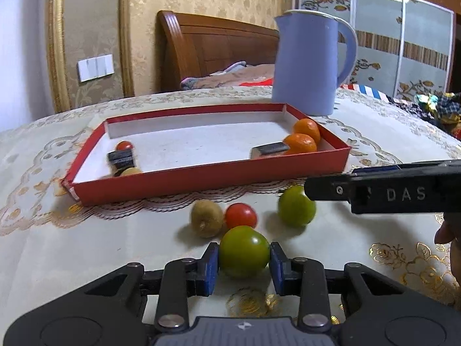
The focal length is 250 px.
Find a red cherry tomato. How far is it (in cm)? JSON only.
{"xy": [239, 214], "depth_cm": 19.2}
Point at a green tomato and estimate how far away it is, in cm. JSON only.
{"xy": [243, 248], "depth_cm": 13.7}
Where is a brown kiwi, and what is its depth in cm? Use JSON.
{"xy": [206, 217], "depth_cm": 18.5}
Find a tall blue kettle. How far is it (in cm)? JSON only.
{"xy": [307, 78], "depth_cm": 46.1}
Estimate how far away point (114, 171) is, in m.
0.241
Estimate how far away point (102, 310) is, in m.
0.058
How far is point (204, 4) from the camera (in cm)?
127.2
